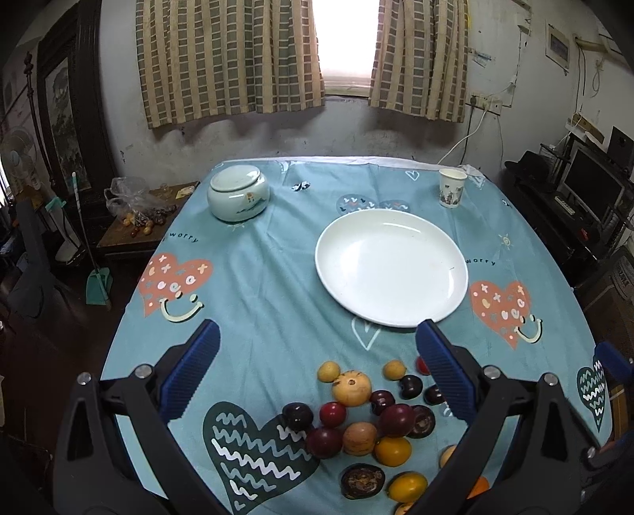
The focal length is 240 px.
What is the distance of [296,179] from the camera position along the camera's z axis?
59.5 cm

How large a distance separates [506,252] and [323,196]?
430mm

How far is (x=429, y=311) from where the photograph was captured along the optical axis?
0.320 metres

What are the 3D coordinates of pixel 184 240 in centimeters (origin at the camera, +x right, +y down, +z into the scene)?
(-26.2, -2.2, 43.0)

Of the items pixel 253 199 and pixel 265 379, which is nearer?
pixel 265 379

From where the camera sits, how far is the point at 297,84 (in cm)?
79.7

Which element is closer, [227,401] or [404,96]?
[227,401]

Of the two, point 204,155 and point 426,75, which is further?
point 204,155

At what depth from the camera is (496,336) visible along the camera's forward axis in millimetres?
285

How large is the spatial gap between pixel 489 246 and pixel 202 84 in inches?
48.09

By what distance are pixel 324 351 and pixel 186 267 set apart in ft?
0.891

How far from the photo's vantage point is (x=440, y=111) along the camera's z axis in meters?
0.818

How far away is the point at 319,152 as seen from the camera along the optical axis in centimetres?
112.3

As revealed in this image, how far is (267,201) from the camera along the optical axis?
0.496 m

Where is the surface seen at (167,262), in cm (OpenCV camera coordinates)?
(-27.3, 2.1, 38.4)

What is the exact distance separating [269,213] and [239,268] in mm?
154

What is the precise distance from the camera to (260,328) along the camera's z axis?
314mm

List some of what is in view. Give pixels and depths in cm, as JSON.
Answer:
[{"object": "white plate", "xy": [392, 266], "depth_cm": 39.0}, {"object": "blue heart-print desk", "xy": [254, 285], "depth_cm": 36.5}]
